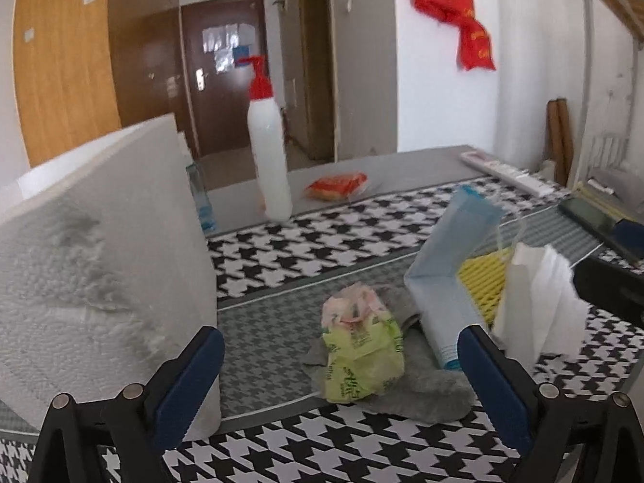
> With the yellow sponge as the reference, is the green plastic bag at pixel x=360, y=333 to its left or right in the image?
Left
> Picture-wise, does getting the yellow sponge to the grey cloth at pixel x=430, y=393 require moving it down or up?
Down
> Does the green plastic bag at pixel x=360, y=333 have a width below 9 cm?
Yes
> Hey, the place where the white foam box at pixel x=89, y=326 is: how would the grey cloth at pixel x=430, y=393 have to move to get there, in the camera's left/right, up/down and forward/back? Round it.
Left 15 cm, up 6 cm and back 7 cm
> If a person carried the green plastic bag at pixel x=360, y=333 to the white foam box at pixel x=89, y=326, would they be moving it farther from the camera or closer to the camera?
Closer
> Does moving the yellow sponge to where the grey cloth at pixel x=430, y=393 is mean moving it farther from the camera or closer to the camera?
Closer
